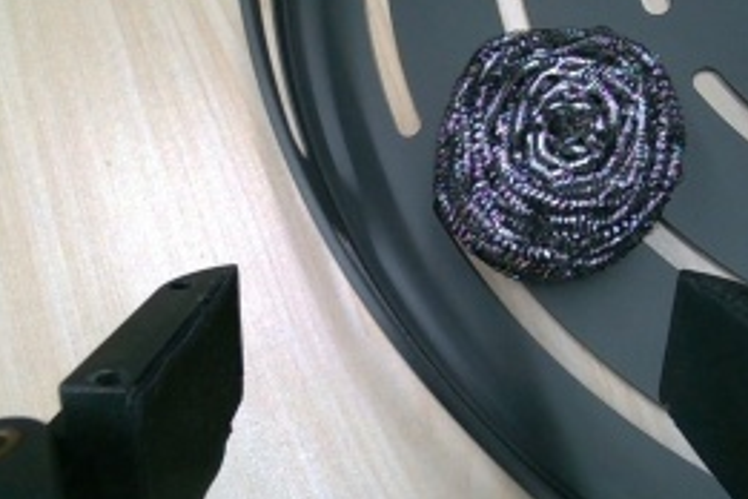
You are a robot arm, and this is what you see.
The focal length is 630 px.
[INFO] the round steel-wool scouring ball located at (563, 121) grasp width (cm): 5.4
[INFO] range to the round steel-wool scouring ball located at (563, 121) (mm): 138
